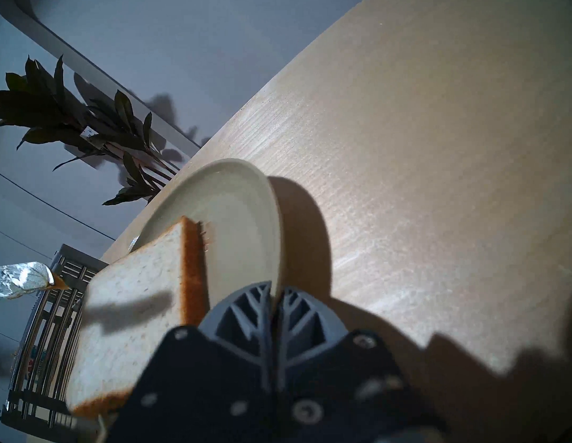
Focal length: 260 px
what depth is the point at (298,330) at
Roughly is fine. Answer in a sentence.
The range from the camera to the point at (298,330) is 0.08 m.
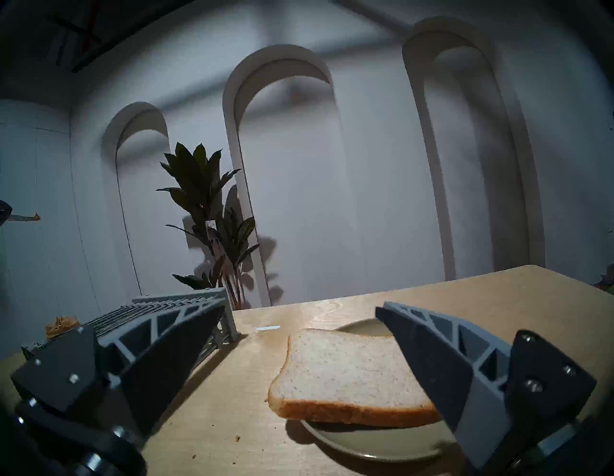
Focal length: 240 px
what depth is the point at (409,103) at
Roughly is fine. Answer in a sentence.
The range from the camera to the point at (409,103) is 1.41 m.
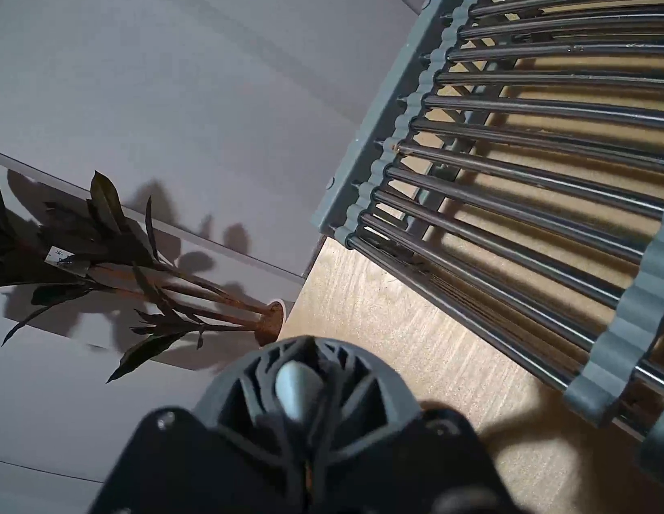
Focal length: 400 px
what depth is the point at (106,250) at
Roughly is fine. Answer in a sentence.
The range from the camera to the point at (106,250) is 1.22 m.
